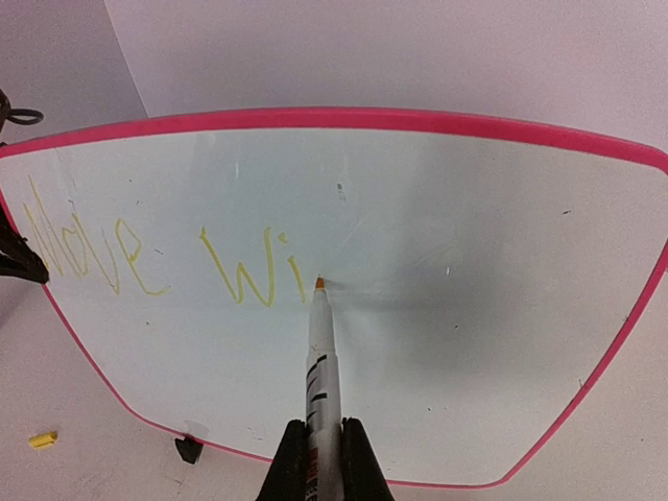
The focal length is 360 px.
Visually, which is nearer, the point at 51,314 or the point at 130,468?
the point at 130,468

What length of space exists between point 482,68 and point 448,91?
0.06 metres

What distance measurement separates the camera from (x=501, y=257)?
11.6 cm

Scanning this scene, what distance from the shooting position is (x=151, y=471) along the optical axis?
0.28 m

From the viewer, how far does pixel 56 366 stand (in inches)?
14.26

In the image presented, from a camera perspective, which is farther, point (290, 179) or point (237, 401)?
point (237, 401)

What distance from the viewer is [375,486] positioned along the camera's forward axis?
64mm

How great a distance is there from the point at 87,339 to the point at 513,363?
28.2 centimetres

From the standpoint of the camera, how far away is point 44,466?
278 mm

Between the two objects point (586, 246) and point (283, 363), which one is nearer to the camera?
point (586, 246)

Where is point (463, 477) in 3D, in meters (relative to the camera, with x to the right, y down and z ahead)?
(0.108, 0.175, 0.228)

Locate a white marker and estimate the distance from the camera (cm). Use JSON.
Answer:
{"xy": [321, 365], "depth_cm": 10.5}

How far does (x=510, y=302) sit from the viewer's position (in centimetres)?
12.6

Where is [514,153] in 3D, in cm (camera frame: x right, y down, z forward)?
(5.6, -2.9, 9.4)

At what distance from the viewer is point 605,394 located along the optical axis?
0.915 ft

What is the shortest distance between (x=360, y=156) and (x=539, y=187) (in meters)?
0.06

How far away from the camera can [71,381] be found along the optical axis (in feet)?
1.14

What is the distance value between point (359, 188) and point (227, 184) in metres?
0.05
